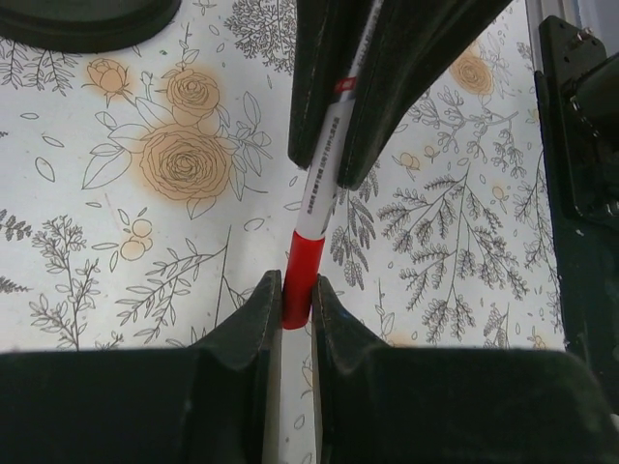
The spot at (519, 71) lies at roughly 300mm from the camera.
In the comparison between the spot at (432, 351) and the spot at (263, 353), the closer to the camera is the spot at (432, 351).
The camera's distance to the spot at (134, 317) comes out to 151mm.
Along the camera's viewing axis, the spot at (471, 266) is 219mm out.
